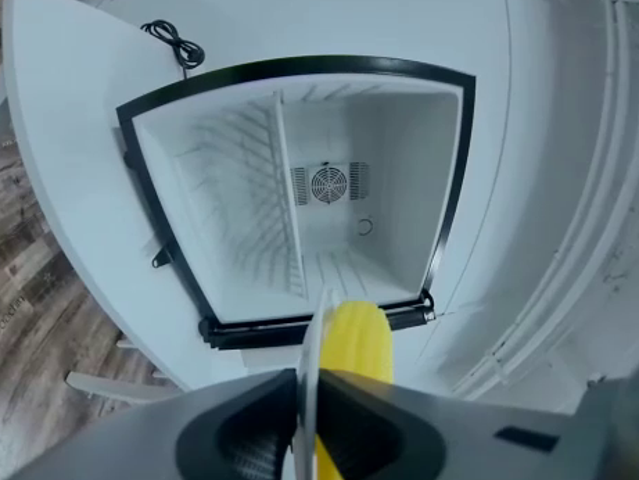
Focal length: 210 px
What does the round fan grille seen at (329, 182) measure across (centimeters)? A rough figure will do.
around 8 cm
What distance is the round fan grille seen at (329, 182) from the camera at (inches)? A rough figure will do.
around 17 in
